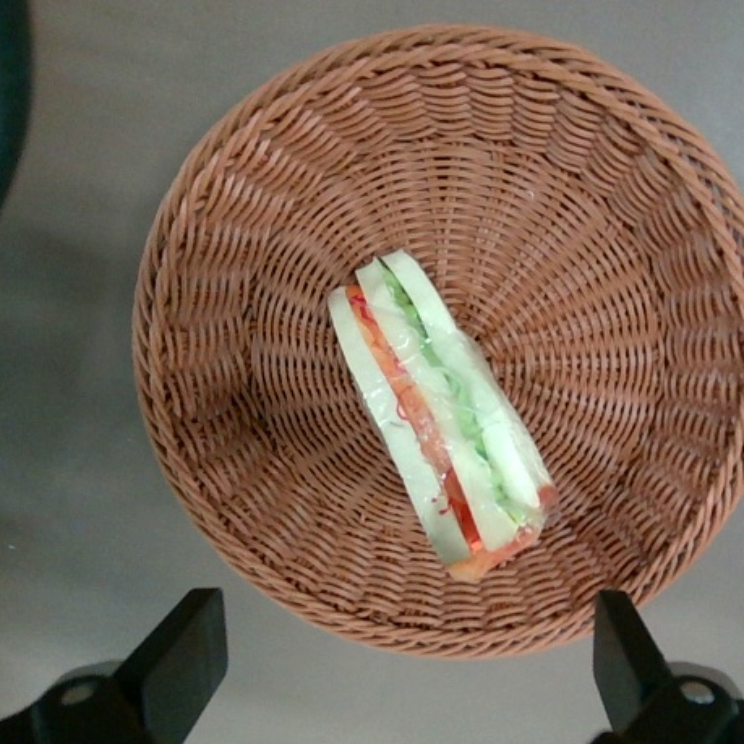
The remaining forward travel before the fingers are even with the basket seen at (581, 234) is 0.157 m.
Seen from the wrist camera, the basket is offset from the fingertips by 0.070 m to the right.
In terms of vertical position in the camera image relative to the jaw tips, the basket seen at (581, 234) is further up.
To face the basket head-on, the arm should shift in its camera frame up.
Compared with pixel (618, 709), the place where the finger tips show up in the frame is higher.
